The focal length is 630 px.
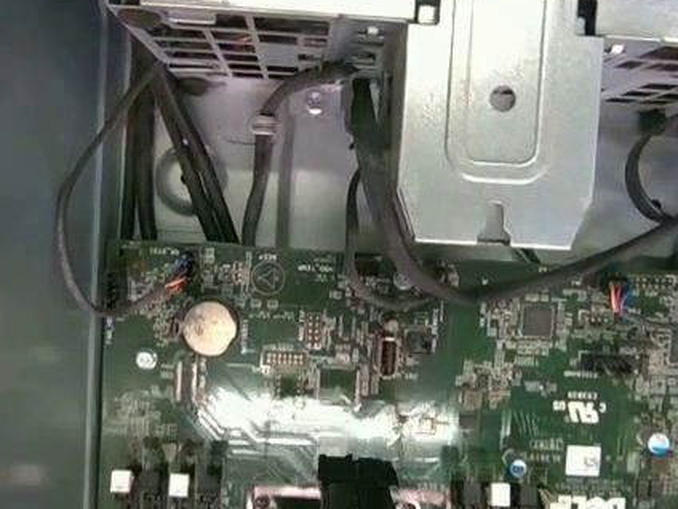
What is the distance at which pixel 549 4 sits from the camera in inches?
6.03

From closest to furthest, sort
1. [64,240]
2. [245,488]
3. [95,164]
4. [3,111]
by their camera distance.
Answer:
[3,111] → [64,240] → [95,164] → [245,488]

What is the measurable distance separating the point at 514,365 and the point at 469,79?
0.429 feet

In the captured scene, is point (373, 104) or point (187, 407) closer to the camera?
point (373, 104)

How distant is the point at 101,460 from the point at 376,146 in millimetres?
165

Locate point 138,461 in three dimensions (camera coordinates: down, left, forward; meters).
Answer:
(0.080, 0.077, 0.241)

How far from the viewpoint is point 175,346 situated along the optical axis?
0.239 meters

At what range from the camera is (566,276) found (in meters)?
0.234

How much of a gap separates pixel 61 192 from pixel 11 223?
3.2 centimetres

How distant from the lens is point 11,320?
167 mm

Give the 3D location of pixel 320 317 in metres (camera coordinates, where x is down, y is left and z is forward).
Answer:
(0.024, 0.007, 0.241)

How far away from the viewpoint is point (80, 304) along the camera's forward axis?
20.3 centimetres

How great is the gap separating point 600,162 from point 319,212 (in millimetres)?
115

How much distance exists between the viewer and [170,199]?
25.0 cm

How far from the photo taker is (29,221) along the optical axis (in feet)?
0.572

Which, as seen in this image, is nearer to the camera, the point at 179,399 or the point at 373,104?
the point at 373,104

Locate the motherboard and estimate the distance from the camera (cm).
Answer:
[290, 380], 24.2 cm

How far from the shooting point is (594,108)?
6.14 inches
